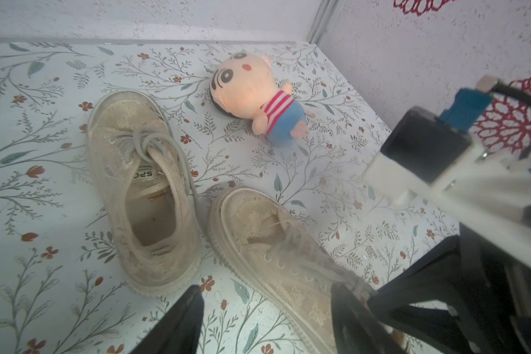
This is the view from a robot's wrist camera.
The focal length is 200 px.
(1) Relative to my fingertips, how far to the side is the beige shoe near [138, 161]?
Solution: I'd say 12.8 centimetres left.
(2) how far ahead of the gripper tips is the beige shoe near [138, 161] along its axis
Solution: 11.8 centimetres in the pointing direction.
